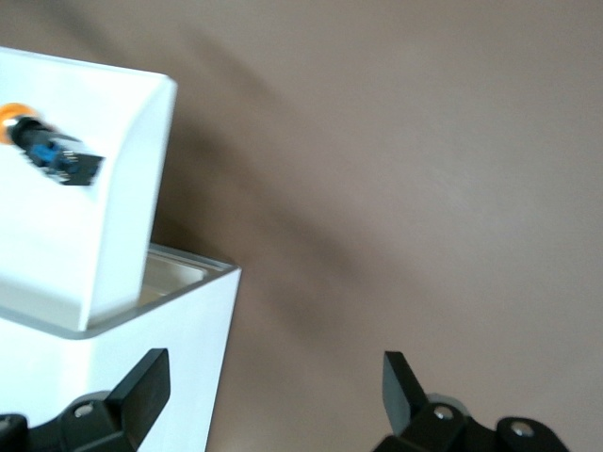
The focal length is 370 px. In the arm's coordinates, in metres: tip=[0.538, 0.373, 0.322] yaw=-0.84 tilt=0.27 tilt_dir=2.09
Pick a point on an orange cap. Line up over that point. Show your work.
Orange cap: at (22, 110)
Going straight down, the gripper lands at: (357, 256)
Gap right in the image ≈ -0.257 m
Gap up in the image ≈ 0.154 m
Image right, in the arm's axes = (cos(yaw), sin(yaw)) = (cos(-0.84), sin(-0.84)) = (0.667, -0.745)
Image up, in the arm's axes = (-sin(yaw), cos(yaw)) = (0.745, 0.667)
Move = gap right × image right + gap up × image up = -0.257 × (0.667, -0.745) + 0.154 × (0.745, 0.667) = (-0.057, 0.294) m
New position = tip + move = (0.538, 0.373) + (-0.057, 0.294) = (0.481, 0.667) m
Length of the move = √((-0.057)² + 0.294²) = 0.299 m
Lined up to begin with (within 0.02 m)? 0.299 ≥ 0.02, so no
